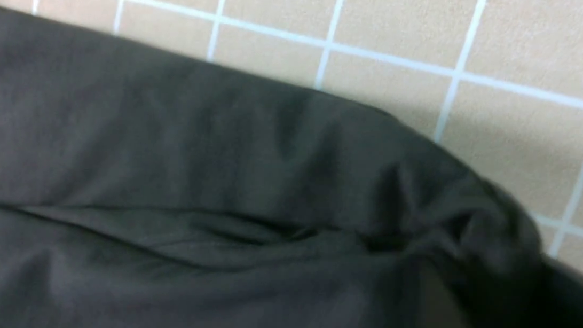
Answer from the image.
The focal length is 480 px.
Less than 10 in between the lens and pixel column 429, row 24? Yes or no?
Yes
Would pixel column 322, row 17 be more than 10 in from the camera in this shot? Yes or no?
No
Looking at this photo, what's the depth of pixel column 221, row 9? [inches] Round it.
7 in
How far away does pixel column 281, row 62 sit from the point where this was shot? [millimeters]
175 mm
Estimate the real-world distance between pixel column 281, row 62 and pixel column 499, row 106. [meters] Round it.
0.08 m
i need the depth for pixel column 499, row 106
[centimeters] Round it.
15 cm
